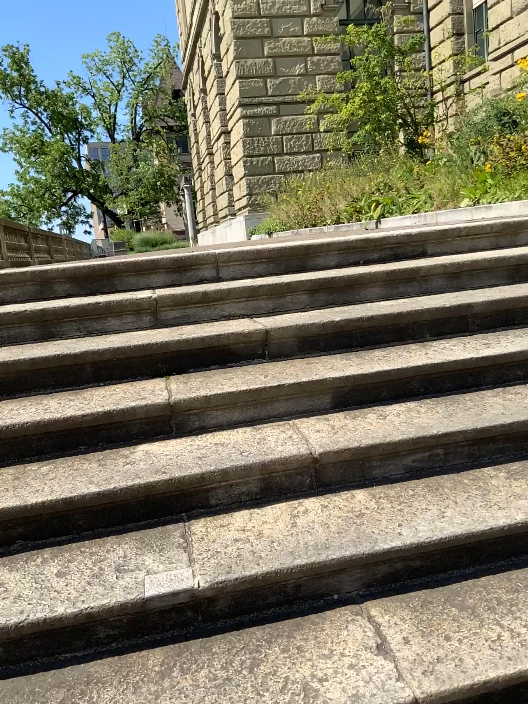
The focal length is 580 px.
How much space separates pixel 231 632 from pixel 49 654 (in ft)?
1.41

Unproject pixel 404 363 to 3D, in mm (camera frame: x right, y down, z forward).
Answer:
(520, 69, 2145)

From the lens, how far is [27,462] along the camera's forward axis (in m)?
1.83

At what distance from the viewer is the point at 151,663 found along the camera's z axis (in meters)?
1.33

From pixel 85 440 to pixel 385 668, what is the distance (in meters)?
1.16

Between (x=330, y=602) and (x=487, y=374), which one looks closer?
(x=330, y=602)

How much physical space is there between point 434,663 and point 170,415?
43.2 inches

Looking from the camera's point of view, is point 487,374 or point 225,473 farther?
point 487,374

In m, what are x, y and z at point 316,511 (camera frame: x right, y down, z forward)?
(0.15, 0.47, 1.65)

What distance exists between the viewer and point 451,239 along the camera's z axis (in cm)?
301

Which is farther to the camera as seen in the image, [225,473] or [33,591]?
[225,473]

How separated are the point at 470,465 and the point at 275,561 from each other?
77 cm

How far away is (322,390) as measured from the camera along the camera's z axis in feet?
6.84

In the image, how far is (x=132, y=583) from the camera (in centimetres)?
141

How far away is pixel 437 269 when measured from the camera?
2.76 m

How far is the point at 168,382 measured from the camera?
2.07 meters

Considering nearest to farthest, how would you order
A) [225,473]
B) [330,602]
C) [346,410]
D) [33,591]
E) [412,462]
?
[33,591]
[330,602]
[225,473]
[412,462]
[346,410]

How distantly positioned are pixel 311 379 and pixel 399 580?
0.76 meters

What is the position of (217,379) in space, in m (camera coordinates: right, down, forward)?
(-0.16, 0.12, 2.06)

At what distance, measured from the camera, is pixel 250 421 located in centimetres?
201

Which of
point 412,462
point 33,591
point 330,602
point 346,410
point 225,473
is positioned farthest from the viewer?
point 346,410

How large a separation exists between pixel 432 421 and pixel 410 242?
1.30 m

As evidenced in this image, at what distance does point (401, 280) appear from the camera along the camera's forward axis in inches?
107
